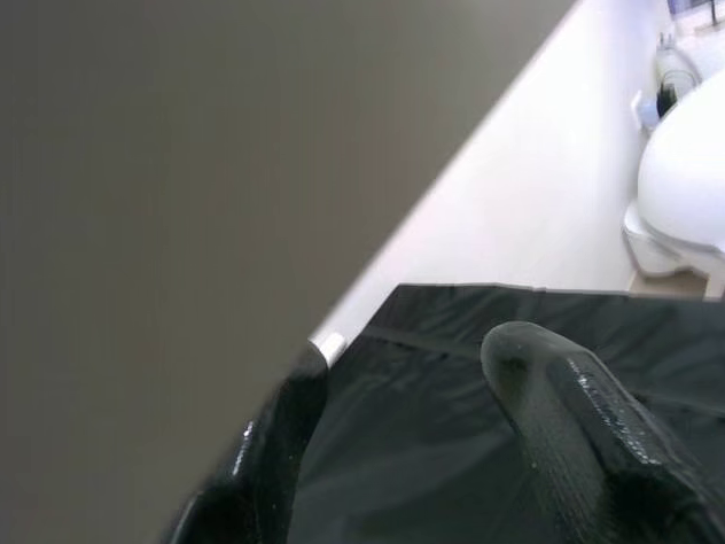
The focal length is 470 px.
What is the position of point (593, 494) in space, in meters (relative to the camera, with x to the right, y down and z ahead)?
(0.031, 0.030, 0.063)

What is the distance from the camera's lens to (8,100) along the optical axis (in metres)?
0.073

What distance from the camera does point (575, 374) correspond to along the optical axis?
7.0 cm

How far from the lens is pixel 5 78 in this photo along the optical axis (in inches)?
2.85

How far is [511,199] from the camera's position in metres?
0.813

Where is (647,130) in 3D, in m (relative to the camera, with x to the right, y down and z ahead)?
(0.648, -0.322, 1.042)

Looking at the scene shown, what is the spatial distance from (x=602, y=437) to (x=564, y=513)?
1.6 cm

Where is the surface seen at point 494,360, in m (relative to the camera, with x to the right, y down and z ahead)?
(0.028, 0.019, 0.099)

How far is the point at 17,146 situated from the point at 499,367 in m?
0.095

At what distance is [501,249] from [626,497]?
79.8cm

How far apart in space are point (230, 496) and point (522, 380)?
54 millimetres

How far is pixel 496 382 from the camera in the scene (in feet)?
0.327

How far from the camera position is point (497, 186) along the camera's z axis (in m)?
0.790

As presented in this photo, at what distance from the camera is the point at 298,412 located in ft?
0.279

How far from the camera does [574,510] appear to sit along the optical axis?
67 millimetres

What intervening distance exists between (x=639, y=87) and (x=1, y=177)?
3.894 ft

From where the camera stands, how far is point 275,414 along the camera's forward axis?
2.95 inches
